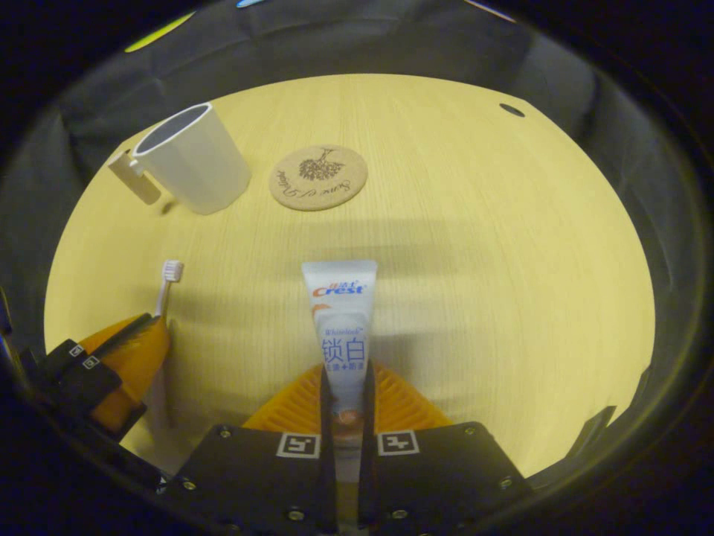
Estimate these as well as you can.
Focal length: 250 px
**I need to know if the surface at (214, 303) is closer than 11 in to the camera. (Y/N)**
Y

**Depth comparison between the surface at (158, 405) and the surface at (254, 443): which is farther?**
The surface at (158, 405)

**Give the depth of the surface at (392, 198) relative to the camera. Measure in inches. A rough figure will do.**
~8 in

**The surface at (209, 336) closer than the surface at (269, 172)? (Y/N)**
Y

**Along the viewing direction, how far away is the surface at (486, 288) in inches? A rough figure will do.**
~6 in

**If you stretched a string from the surface at (486, 288) straight to the surface at (392, 198), how long would it be in inches? A rough figure will do.**
~4 in

